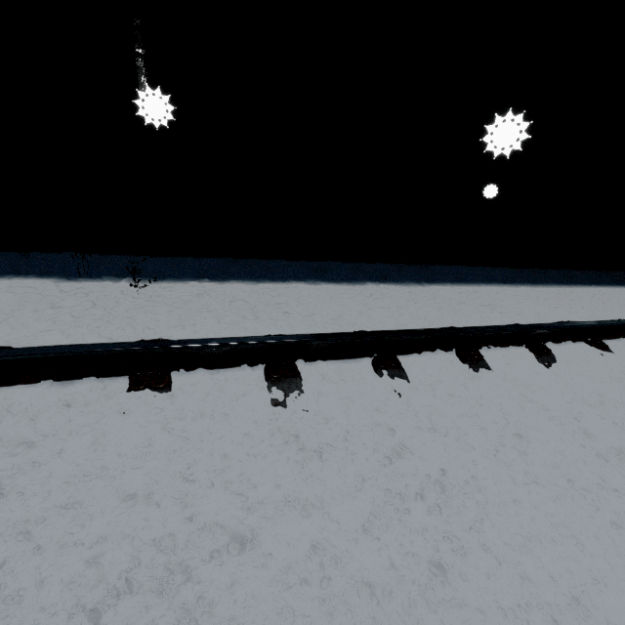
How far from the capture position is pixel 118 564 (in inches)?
49.9

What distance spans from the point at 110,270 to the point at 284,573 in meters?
2.89

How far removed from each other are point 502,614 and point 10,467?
2.29 m

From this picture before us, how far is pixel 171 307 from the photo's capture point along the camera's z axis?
2605 millimetres

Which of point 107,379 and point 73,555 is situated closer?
point 73,555

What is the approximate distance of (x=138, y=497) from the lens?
1469mm

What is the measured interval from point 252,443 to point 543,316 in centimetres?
356

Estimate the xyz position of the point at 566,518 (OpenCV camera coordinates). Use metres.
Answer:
(1.42, 1.15, 1.74)

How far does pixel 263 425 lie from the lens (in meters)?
1.88

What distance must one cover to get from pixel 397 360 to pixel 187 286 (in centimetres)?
202

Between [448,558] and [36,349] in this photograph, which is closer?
[448,558]

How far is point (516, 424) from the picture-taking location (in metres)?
2.26

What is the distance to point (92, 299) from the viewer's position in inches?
98.2

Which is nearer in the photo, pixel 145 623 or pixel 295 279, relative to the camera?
pixel 145 623

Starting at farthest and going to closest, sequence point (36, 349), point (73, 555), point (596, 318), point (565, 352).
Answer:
point (596, 318), point (565, 352), point (36, 349), point (73, 555)

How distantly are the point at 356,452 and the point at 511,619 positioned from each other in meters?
0.92

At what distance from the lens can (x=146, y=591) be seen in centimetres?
121

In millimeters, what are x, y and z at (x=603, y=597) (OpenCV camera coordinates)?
(1372, 1344, 1476)

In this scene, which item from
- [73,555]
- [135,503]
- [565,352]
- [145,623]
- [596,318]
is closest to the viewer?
[145,623]

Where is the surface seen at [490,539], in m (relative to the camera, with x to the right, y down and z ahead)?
(0.91, 1.16, 1.60)

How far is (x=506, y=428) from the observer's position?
2201 mm

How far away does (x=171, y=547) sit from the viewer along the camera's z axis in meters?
1.35

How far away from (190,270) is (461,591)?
10.4ft
